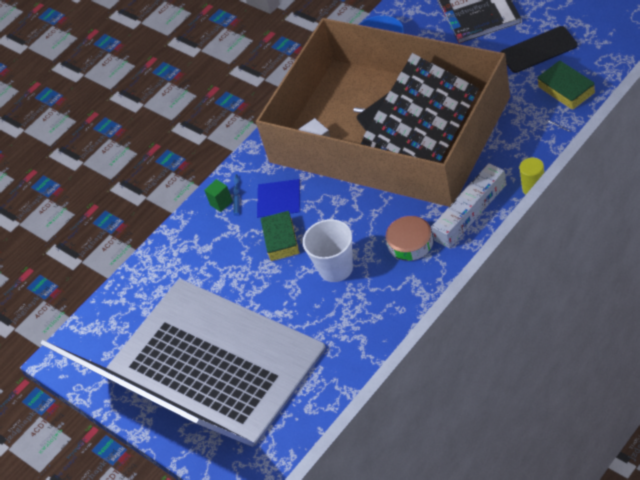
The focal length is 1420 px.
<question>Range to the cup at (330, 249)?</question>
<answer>8.7 feet</answer>
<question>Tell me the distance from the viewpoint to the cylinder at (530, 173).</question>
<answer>8.6 feet</answer>
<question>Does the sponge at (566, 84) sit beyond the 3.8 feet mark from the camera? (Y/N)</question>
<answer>Y</answer>
